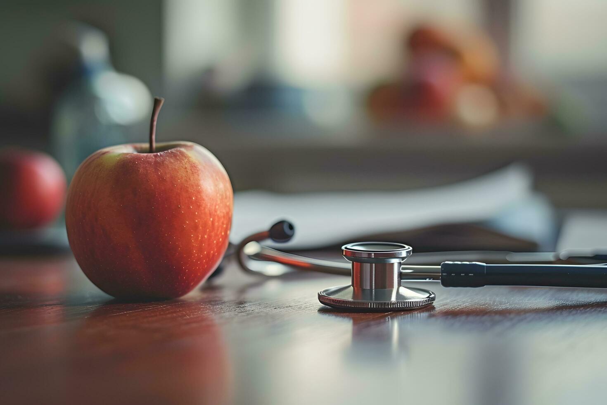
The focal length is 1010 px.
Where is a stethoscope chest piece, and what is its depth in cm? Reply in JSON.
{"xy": [375, 280], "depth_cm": 43.0}
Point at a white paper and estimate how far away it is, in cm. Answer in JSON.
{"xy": [378, 208], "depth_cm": 74.3}
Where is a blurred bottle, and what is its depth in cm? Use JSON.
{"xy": [95, 102], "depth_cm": 85.1}
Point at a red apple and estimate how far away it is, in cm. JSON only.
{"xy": [149, 217], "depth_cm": 42.8}
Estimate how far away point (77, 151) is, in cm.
84.1
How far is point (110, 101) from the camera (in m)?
0.855
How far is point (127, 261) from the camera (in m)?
0.432
